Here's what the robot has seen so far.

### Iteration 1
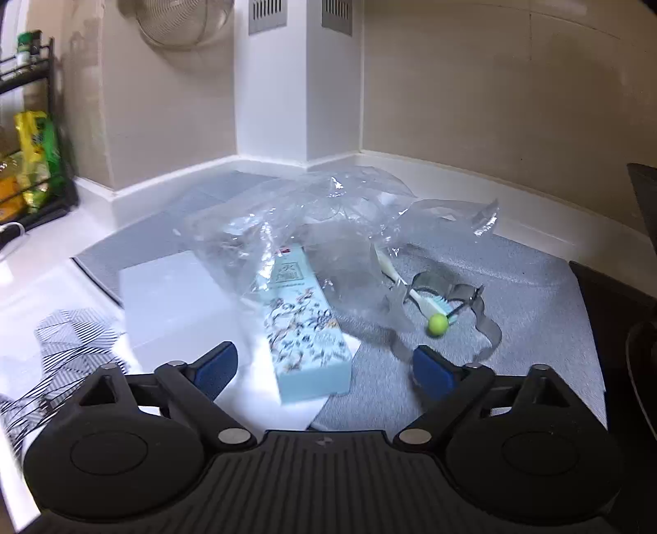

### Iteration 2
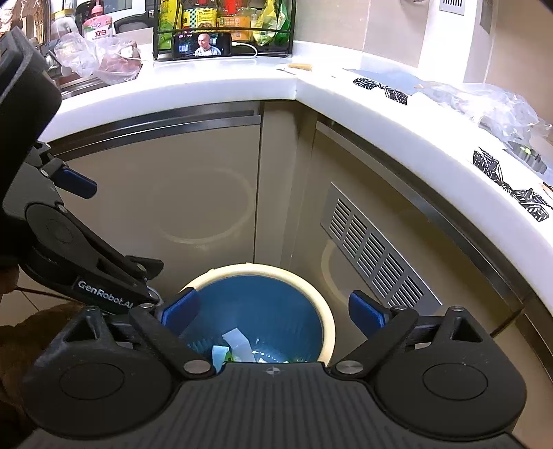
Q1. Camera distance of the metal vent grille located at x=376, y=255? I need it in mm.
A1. about 317 mm

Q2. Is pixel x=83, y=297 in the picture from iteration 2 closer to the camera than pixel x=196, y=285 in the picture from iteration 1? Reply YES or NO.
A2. YES

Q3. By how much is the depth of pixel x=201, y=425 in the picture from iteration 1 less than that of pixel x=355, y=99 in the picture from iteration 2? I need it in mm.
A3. 192 mm

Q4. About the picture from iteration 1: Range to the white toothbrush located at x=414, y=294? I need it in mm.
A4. about 222 mm

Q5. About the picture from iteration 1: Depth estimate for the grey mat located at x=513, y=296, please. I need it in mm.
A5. about 229 mm

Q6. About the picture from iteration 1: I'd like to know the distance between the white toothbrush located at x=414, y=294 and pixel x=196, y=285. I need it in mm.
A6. about 152 mm

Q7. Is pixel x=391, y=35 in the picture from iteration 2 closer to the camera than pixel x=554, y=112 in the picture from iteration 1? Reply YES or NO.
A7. NO

